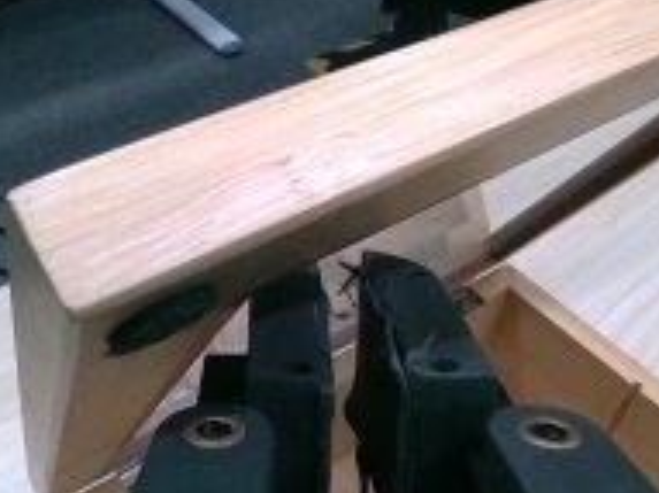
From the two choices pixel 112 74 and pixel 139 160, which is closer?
pixel 139 160

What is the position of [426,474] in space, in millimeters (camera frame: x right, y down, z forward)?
(10, 24, 79)

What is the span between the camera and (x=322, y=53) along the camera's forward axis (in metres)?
1.976

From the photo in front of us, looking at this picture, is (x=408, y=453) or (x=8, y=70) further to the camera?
(x=8, y=70)

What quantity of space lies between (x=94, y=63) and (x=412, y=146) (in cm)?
194.6

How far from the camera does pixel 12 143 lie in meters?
1.604

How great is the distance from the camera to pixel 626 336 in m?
0.431

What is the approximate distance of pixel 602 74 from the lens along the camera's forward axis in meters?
0.100

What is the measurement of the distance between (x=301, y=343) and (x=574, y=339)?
0.259 metres

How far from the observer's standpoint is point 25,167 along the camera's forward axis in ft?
5.059

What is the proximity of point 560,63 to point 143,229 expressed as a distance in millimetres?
59

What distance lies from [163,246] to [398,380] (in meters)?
0.028

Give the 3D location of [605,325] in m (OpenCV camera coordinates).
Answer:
(0.155, 0.045, 0.435)

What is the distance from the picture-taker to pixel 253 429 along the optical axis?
71 mm

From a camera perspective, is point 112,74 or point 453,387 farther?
point 112,74

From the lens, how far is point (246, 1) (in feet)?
7.212

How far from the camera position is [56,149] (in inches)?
62.62

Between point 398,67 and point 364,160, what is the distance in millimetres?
18

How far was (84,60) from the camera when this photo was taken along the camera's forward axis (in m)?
1.889

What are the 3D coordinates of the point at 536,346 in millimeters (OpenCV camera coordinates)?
(91, 44, 337)

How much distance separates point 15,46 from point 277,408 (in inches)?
82.80
